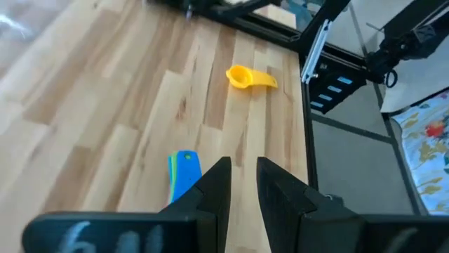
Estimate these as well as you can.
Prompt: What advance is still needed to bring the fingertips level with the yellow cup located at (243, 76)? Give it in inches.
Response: about 16.1 in

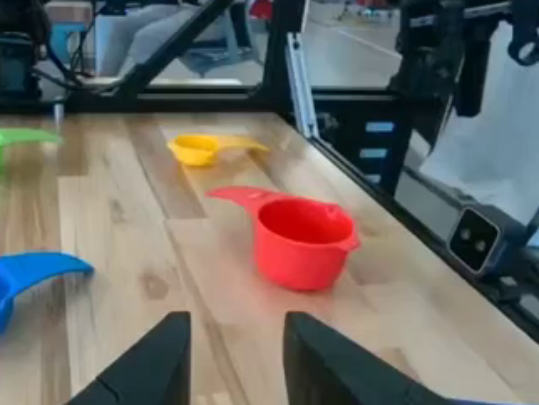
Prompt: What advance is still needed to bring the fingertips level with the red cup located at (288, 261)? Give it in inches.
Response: about 10.6 in

